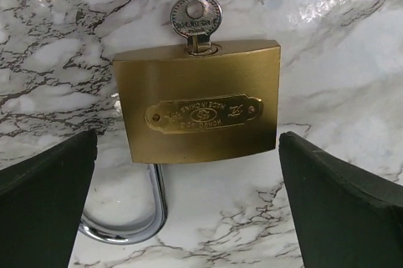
**Question:** Along the approach direction, how far must the gripper still advance to reach the silver key at (195, 20) (centimetres)? Tell me briefly.
**Answer:** 2.3 centimeters more.

**Question:** Is the closest approach of the TCP's axis to the large brass padlock at (196, 104) within 5 centimeters? Return a boolean.
**Answer:** True

